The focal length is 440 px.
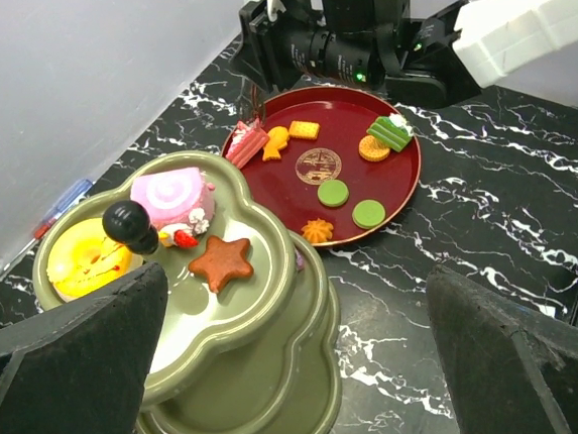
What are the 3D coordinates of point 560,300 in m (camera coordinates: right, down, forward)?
(0.332, 0.102, 0.518)

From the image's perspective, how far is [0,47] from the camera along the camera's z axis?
0.564 m

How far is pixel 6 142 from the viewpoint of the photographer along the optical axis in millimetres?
612

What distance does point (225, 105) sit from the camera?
0.778 meters

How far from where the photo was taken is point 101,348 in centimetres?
10.2

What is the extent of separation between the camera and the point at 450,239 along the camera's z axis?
0.582m

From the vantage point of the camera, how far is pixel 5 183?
630 mm

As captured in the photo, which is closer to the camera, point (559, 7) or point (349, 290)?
point (559, 7)

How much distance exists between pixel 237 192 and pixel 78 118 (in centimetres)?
45.5

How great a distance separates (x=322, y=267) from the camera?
1.413 feet

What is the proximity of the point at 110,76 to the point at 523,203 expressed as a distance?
652 millimetres

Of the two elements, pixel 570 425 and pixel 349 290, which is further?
pixel 349 290

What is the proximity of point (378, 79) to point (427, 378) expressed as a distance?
13.22 inches

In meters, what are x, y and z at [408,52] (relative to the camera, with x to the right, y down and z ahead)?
(0.106, -0.145, 0.382)

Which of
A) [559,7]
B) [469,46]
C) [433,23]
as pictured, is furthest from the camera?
[433,23]

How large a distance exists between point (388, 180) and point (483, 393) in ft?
1.821

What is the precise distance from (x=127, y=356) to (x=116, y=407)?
13 mm

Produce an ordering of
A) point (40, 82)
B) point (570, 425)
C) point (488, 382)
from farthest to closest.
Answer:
point (40, 82), point (488, 382), point (570, 425)

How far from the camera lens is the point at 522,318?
9.2 centimetres

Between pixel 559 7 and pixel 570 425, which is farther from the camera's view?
pixel 559 7

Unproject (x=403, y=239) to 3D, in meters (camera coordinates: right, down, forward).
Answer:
(0.158, 0.031, 0.592)

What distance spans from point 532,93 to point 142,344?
0.763m

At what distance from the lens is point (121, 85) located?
72.1cm
